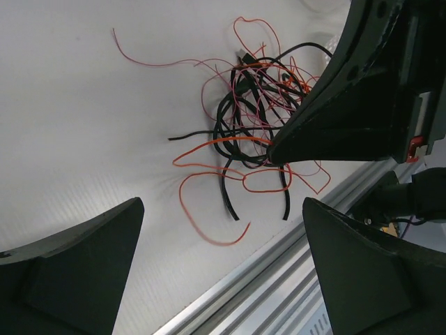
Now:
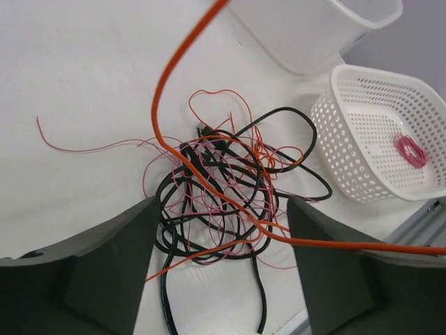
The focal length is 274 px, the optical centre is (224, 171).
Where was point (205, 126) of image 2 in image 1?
[247, 53]
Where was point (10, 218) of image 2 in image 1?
[109, 118]
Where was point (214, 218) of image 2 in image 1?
[257, 133]
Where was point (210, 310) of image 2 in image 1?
[253, 201]
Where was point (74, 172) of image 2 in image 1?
[150, 83]
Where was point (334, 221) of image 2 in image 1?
on the gripper
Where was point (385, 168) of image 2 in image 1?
hidden
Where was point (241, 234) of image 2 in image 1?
hidden
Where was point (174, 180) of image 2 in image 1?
[227, 98]
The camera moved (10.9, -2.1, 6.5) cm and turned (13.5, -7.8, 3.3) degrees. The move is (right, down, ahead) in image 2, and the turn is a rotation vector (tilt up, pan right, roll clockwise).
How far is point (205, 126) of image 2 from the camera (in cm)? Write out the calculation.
In image 1: (247, 53)
Lens distortion: small
With the camera's turn undone = (247, 53) rotated by (-13.5, 7.8, -3.3) degrees = (278, 120)
Shift in x = 278 - 205 = 73 px
Pixels from centre = 278 - 224 = 54 px
Depth = (focal length * move right - pixels from centre * move ahead) / shift = (274 * 10.9 - 54 * 6.5) / 73 = (2986.6 - 351) / 73 = 2635.6 / 73 = 36.1 cm
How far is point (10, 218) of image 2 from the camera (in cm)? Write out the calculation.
In image 1: (109, 118)
Lens distortion: small
With the camera's turn undone = (109, 118) rotated by (-13.5, 7.8, -3.3) degrees = (151, 189)
Shift in x = 151 - 10 = 141 px
Pixels from centre = 151 - 224 = -73 px
Depth = (focal length * move right - pixels from centre * move ahead) / shift = (274 * 10.9 - (-73) * 6.5) / 141 = (2986.6 - (-474.5)) / 141 = 3461.1 / 141 = 24.5 cm
